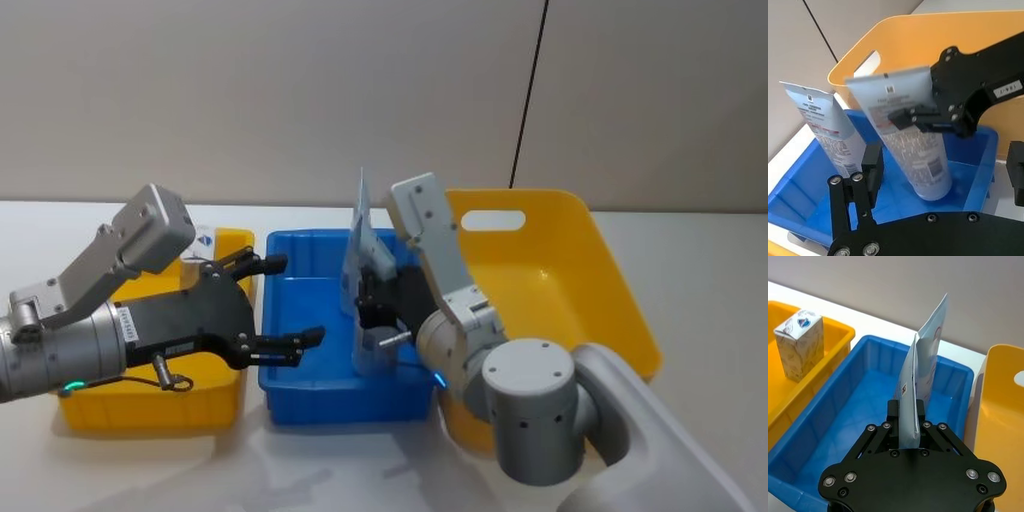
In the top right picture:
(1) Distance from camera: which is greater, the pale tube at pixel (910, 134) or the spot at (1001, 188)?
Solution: The spot at (1001, 188).
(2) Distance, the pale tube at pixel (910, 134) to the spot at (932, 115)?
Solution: 5.5 cm.
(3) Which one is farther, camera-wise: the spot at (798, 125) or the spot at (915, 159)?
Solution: The spot at (798, 125).
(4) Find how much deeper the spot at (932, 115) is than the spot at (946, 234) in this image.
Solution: 10.2 cm.
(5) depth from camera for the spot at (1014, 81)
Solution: 19.0 cm.
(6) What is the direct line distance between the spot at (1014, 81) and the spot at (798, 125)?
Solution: 47.1 cm.
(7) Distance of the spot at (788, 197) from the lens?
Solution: 38.1 cm.
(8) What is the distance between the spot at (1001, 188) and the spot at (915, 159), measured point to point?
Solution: 13.5 cm.
